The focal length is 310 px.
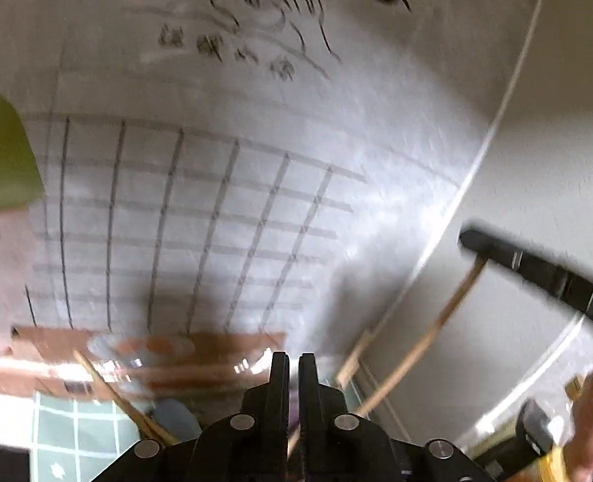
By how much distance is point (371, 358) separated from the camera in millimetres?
425

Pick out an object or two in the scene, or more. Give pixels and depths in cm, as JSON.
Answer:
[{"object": "green grid mat", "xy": [70, 442], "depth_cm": 20.7}]

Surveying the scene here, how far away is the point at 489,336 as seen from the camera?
0.274 meters

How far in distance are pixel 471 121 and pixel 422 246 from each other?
0.540ft

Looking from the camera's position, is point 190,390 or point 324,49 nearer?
point 324,49

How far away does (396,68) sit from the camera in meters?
0.217

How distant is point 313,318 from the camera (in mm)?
353

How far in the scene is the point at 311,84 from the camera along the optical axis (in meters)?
0.204

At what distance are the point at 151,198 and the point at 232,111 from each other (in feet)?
0.275

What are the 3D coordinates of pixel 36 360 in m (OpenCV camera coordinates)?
(-0.277, 0.115, 0.220)

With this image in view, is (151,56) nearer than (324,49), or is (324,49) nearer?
(151,56)

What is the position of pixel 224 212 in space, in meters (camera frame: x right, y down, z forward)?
(-0.056, -0.023, 0.235)

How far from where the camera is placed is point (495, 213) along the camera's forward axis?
0.291 meters

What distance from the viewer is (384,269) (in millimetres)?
353

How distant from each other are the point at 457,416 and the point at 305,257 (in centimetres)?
25.9

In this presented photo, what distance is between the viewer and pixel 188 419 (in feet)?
0.678

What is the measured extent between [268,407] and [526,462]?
35.8 cm

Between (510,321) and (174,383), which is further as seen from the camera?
(174,383)
